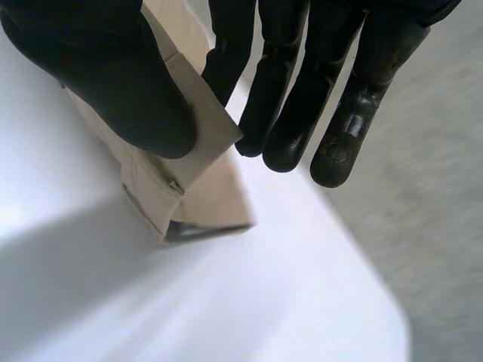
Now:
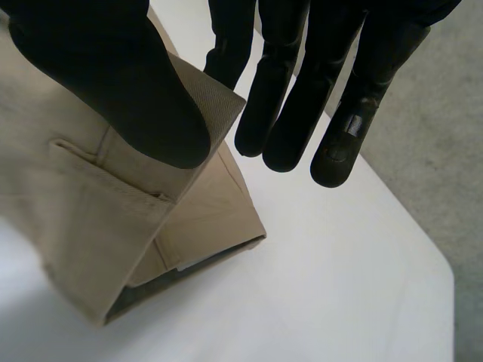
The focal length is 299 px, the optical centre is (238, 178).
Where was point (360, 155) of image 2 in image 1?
[322, 198]
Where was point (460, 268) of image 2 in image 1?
[416, 321]
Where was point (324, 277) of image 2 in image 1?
out of view
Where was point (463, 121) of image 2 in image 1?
[428, 175]
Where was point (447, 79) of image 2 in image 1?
[415, 130]
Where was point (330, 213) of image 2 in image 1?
[285, 282]
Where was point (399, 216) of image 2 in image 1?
[359, 267]
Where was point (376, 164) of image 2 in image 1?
[338, 208]
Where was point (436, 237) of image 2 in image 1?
[395, 289]
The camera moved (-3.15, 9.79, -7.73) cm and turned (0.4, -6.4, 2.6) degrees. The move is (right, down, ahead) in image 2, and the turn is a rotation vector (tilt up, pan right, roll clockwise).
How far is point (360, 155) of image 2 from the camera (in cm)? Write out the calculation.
Same point in image 1: (322, 198)
Lens distortion: small
Without the rotation = (322, 198) rotated by (-0.4, 6.4, -2.6) degrees = (360, 196)
Parallax in y = 196 - 155 = 41 px
Pixels from centre = 196 - 178 = 18 px
Depth = (focal length × move down - pixels from centre × move ahead) / parallax = (299 × 9.79 - 18 × (-7.73)) / 41 = (2927.21 - (-139.14)) / 41 = 3066.35 / 41 = 74.8 cm
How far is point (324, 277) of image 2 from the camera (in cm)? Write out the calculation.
Same point in image 1: out of view, so can't triangulate
Estimated depth ≈ 40.7 cm
